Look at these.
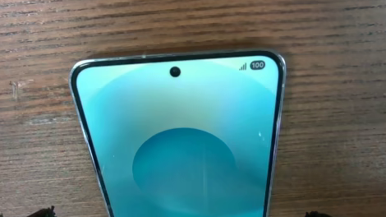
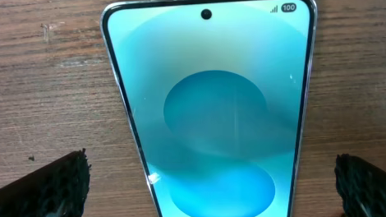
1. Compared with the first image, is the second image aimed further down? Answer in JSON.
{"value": "yes"}
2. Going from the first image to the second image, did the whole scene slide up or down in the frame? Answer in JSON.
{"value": "up"}
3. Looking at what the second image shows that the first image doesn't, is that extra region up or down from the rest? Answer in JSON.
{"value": "down"}
